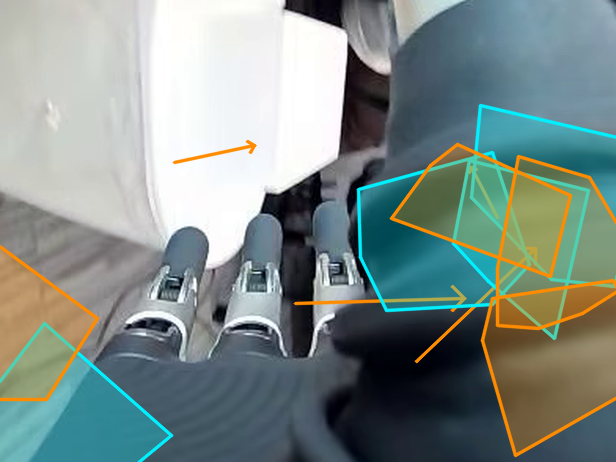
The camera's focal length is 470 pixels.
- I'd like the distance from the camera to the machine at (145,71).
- 51.0 cm
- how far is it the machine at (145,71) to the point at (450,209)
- 52.7 cm
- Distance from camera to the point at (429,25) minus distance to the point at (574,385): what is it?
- 2.6 cm
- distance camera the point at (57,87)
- 56.9 cm
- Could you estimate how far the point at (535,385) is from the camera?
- 4.2 cm
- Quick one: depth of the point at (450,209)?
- 5.6 cm
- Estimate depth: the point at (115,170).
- 59.1 cm
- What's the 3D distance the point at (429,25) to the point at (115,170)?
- 59.0 cm
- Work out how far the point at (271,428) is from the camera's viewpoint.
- 6.4 cm
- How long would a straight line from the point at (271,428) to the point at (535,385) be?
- 3.5 cm
